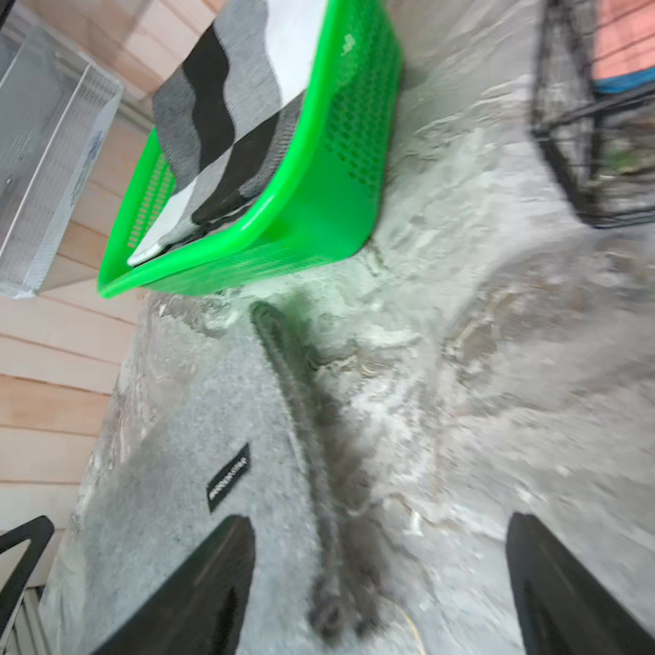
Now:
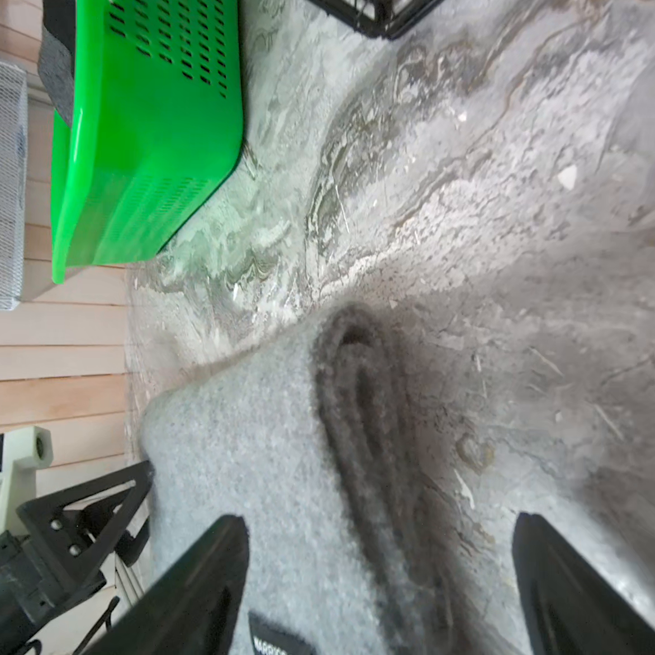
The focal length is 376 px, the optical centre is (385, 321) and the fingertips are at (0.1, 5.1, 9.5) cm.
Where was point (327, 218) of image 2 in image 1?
[476, 351]
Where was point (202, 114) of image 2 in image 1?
[350, 208]
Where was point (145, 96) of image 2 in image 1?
[317, 185]
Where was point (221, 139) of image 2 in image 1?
[354, 231]
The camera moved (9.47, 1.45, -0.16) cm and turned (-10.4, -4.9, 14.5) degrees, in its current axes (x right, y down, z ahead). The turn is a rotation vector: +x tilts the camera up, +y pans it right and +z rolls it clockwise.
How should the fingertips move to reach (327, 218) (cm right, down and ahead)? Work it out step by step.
Match in image 1: (476, 351)
Lens distortion: small
Corrected for the turn = (476, 351) rotated by (10.4, 4.9, -14.5) degrees = (507, 254)
Shift in x = 507 - 327 = 180 px
Pixels from centre = 507 - 385 = 122 px
Depth = (focal length * move right - pixels from centre * move ahead) / shift = (376 * 9.47 - 122 * (-0.16)) / 180 = (3560.72 - (-19.52)) / 180 = 3580.24 / 180 = 19.9 cm
Right of the camera: about -3.1 cm
Down from the camera: about -5.0 cm
Offset = (right, down, depth) - fingertips = (-3.1, -5.0, 19.9) - (0.1, 5.1, 9.5) = (-3.2, -10.1, 10.4) cm
Would the fingertips close on that exact spot? no
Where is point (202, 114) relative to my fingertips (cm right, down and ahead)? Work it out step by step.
Match in image 1: (350, 208)
Lens distortion: small
Corrected for the turn = (350, 208) rotated by (10.4, 4.9, -14.5) degrees = (343, 140)
Shift in x = 343 - 202 = 141 px
Pixels from centre = 343 - 385 = -42 px
Depth = (focal length * move right - pixels from centre * move ahead) / shift = (376 * 9.47 - (-42) * (-0.16)) / 141 = (3560.72 - 6.72) / 141 = 3554 / 141 = 25.2 cm
Right of the camera: about -12.3 cm
Down from the camera: about -12.9 cm
Offset = (right, down, depth) - fingertips = (-12.3, -12.9, 25.2) - (0.1, 5.1, 9.5) = (-12.4, -18.0, 15.7) cm
Would the fingertips close on that exact spot? no
